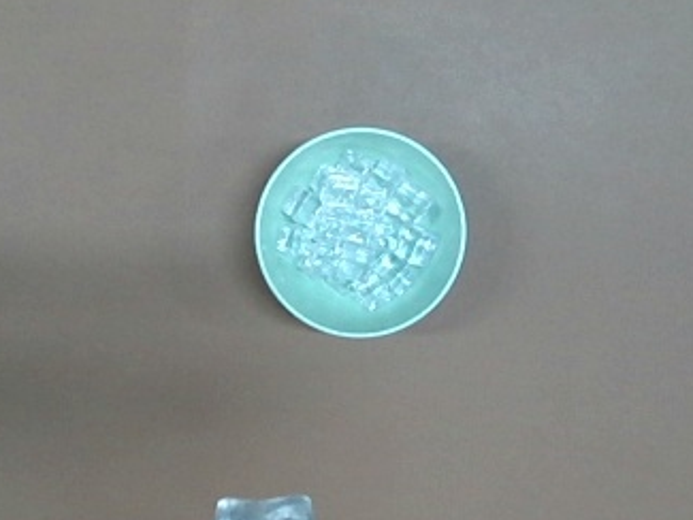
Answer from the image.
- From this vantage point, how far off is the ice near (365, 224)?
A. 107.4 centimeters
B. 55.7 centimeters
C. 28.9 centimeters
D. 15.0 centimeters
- B
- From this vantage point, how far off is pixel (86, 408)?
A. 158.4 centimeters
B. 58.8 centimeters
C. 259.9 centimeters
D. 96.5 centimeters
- B
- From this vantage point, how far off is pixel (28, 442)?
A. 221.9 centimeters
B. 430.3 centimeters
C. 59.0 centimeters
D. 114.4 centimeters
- C
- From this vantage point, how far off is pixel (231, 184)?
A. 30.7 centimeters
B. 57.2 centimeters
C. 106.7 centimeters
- B
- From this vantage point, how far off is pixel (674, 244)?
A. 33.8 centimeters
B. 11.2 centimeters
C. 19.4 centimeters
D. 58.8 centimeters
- D
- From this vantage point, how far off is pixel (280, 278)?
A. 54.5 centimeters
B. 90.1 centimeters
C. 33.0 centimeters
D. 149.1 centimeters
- A
